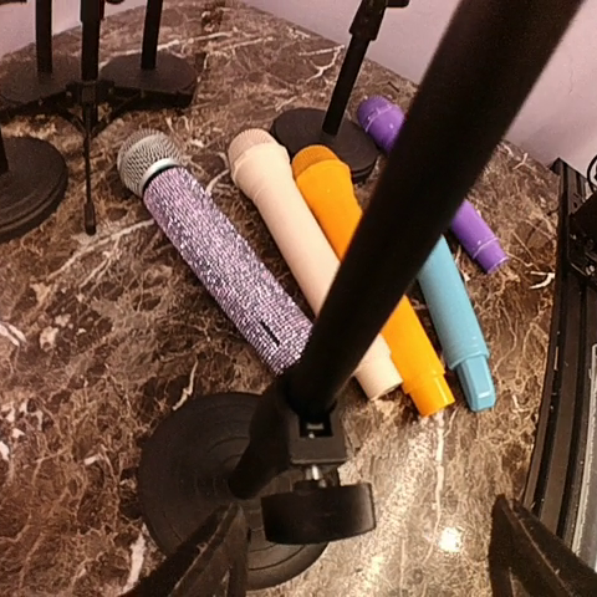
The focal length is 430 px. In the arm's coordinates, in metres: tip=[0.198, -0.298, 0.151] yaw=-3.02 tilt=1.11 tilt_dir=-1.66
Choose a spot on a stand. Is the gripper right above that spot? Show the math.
Stand: pixel (301, 127)
Spot straight below the gripper: (369, 526)
Offset right in the picture ≈ -0.016 m
Offset up in the picture ≈ 0.359 m
Picture right, in the arm's axes = (cos(yaw), sin(yaw)) = (cos(-3.02), sin(-3.02)) = (-0.993, -0.121)
Picture up, in the arm's axes = (-sin(yaw), cos(yaw)) = (0.121, -0.993)
Move = offset right × picture right + offset up × picture up = -0.016 × (-0.993, -0.121) + 0.359 × (0.121, -0.993) = (0.059, -0.355) m
New position = tip + move = (0.198, -0.298) + (0.059, -0.355) = (0.257, -0.653) m
Length of the move = √(0.059² + (-0.355)²) = 0.360 m
Lined up (within 0.02 m)? 0.360 ≥ 0.02, so no
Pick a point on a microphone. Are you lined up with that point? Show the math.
Microphone: pixel (222, 258)
Spot straight below the gripper: (369, 526)
Offset right in the picture ≈ -0.052 m
Offset up in the picture ≈ 0.160 m
Picture right, in the arm's axes = (cos(yaw), sin(yaw)) = (cos(-3.02), sin(-3.02)) = (-0.993, -0.121)
Picture up, in the arm's axes = (-sin(yaw), cos(yaw)) = (0.121, -0.993)
Move = offset right × picture right + offset up × picture up = -0.052 × (-0.993, -0.121) + 0.160 × (0.121, -0.993) = (0.071, -0.153) m
New position = tip + move = (0.198, -0.298) + (0.071, -0.153) = (0.269, -0.451) m
Length of the move = √(0.071² + (-0.153)²) = 0.169 m
Lined up (within 0.02 m)? 0.169 ≥ 0.02, so no
